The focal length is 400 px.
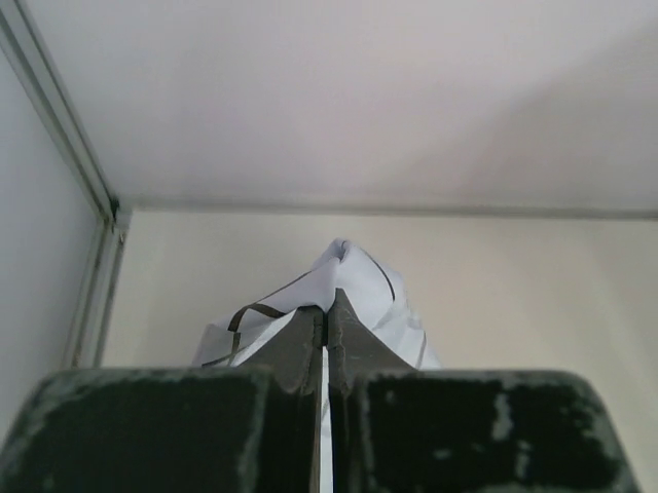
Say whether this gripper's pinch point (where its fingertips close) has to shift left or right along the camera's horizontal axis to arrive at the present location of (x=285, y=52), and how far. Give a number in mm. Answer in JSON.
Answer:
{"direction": "left", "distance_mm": 55}

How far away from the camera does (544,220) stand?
801 millimetres

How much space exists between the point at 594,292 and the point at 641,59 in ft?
1.281

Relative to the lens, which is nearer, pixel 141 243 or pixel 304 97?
pixel 304 97

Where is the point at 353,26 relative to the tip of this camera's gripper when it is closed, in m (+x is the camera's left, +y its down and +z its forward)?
(-0.027, -0.278, 0.317)

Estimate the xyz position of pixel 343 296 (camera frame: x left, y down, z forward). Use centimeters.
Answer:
(-0.4, 1.6, 13.4)

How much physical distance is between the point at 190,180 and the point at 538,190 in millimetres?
648

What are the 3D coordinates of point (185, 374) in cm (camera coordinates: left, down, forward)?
(1.3, 1.1, 3.4)

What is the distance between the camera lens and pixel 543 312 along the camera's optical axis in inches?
26.83

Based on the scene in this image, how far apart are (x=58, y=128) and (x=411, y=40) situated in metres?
0.469

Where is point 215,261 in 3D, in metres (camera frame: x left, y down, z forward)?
(0.186, 0.023, 0.637)

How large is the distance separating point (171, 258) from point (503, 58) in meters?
0.558

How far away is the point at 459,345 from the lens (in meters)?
0.623

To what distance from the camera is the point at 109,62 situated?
0.472 m

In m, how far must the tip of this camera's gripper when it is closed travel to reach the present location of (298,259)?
0.516

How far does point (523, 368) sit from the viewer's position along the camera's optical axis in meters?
0.622

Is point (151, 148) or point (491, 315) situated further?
point (491, 315)

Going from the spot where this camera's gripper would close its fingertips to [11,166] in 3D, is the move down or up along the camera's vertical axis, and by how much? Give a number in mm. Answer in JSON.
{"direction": "up", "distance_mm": 108}

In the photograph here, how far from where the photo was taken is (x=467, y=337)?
633 mm

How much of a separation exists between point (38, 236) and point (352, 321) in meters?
0.539

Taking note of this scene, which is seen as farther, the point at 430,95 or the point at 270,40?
the point at 430,95

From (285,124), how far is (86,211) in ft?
1.143

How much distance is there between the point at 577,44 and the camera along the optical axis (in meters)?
0.516

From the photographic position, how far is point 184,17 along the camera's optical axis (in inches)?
17.28

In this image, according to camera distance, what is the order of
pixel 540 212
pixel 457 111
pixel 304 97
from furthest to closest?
1. pixel 540 212
2. pixel 457 111
3. pixel 304 97

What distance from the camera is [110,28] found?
1.441ft

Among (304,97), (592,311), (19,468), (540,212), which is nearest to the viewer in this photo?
(19,468)
